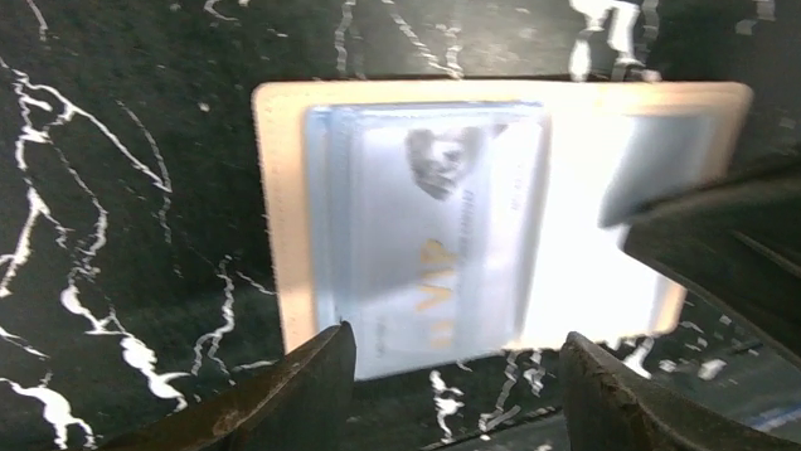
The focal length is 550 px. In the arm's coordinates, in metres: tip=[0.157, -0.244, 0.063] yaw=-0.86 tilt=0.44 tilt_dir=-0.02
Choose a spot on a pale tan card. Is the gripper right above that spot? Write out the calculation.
Pale tan card: pixel (606, 299)
Spot straight below the gripper: (422, 274)
Offset right in the image ~ 0.076 m
Offset up in the image ~ -0.028 m
Image right, in the arm's axes = (cos(yaw), sin(yaw)) = (cos(-0.86), sin(-0.86)) = (0.652, -0.758)
Image up, in the arm's axes = (-sin(yaw), cos(yaw)) = (0.758, 0.652)
Move = offset right * image right + offset up * image up = 0.076 * (0.652, -0.758) + (-0.028) * (0.758, 0.652) = (0.028, -0.076) m
Target = tip + move = (0.157, -0.244) + (0.028, -0.076) = (0.185, -0.320) m
Distance to move = sqrt(0.028**2 + (-0.076)**2) = 0.081 m
Lined up (within 0.02 m)? 0.081 >= 0.02, so no
